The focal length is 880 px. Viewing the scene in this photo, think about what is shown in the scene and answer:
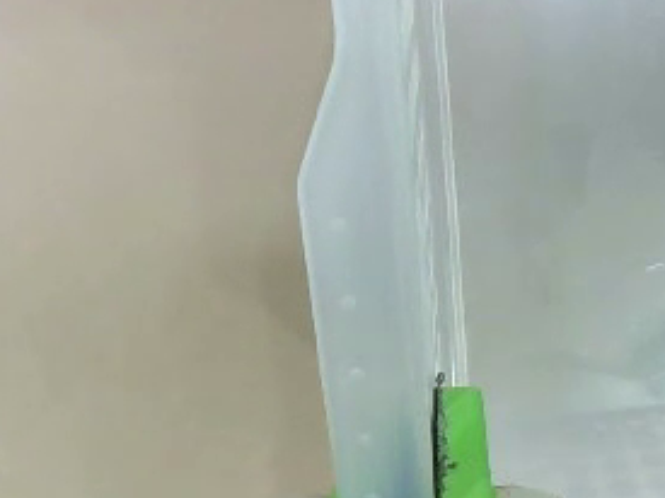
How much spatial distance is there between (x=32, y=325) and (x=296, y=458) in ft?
0.274

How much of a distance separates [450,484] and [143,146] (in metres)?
0.127

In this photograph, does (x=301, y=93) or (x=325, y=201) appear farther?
(x=301, y=93)

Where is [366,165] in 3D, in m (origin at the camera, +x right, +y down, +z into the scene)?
(0.004, -0.010, 0.108)

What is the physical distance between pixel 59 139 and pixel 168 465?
0.327ft

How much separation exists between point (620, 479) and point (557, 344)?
47 mm

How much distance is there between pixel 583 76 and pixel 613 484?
0.115 m

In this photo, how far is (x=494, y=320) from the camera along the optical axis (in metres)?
0.223

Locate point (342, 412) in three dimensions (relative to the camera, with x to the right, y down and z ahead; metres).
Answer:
(0.001, 0.022, 0.115)

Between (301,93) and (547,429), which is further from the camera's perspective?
(547,429)

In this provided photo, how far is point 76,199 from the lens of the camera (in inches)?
8.76

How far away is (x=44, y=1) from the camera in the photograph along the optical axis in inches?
8.02

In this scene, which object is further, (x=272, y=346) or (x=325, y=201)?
(x=272, y=346)

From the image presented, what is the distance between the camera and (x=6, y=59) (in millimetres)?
211

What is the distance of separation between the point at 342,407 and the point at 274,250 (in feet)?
0.352

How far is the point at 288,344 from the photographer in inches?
8.99

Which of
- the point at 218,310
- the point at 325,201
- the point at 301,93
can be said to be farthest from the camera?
the point at 218,310

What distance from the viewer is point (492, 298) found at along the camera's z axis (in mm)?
221

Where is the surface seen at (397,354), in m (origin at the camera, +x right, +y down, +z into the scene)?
(0.008, 0.014, 0.113)

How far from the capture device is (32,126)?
0.217m

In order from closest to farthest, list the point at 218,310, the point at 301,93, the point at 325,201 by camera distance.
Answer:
1. the point at 325,201
2. the point at 301,93
3. the point at 218,310

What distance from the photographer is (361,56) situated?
4.15 inches

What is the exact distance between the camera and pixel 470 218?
0.706 feet
